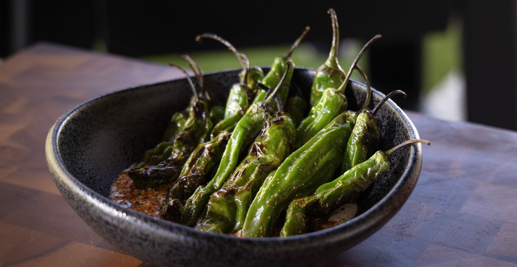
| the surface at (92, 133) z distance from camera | 14.8 inches |
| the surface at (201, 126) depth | 15.8 inches |
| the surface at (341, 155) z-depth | 14.1 inches |
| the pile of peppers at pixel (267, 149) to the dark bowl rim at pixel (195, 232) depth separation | 3.1 inches |
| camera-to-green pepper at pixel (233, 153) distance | 14.1 inches |
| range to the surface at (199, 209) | 13.2 inches |
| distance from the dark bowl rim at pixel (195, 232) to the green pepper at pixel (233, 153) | 3.6 inches |
